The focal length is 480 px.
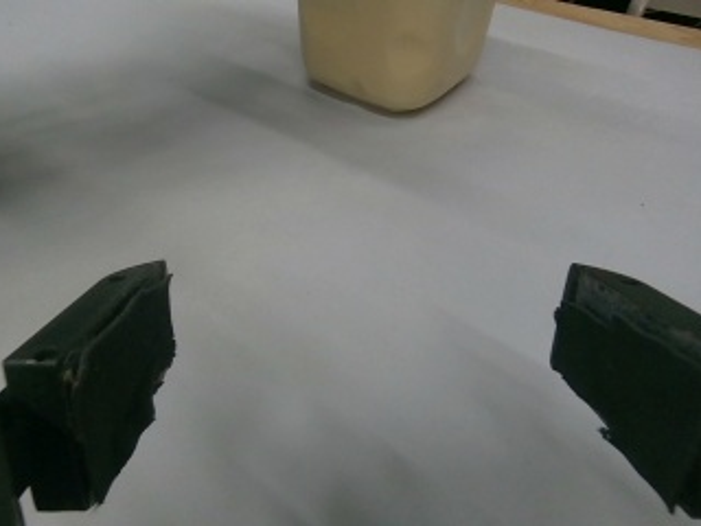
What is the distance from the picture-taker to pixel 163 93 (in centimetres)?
26.5

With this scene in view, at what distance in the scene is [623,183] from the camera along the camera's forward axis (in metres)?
0.22

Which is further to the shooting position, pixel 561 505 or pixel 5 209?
pixel 5 209

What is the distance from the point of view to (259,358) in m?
0.15

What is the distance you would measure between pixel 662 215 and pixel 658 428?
16.1 centimetres

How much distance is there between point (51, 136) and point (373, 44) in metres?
0.17

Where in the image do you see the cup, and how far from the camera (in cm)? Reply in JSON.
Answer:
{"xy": [393, 42], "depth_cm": 22.0}

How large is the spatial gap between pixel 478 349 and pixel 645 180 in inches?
5.04

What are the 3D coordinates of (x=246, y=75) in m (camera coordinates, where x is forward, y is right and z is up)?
(0.282, -0.063, 0.113)

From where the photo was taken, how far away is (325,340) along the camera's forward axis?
15.7 centimetres

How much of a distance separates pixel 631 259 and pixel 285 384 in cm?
13.8

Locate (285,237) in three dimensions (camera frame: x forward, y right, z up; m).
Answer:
(0.188, -0.026, 0.010)

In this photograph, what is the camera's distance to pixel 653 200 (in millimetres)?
212

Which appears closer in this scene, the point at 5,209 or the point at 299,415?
the point at 299,415

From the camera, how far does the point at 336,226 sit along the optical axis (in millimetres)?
194

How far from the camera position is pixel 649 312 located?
0.08 meters

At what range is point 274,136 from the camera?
238 millimetres

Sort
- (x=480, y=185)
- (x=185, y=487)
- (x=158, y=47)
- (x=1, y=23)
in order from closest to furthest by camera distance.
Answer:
(x=185, y=487) < (x=480, y=185) < (x=158, y=47) < (x=1, y=23)
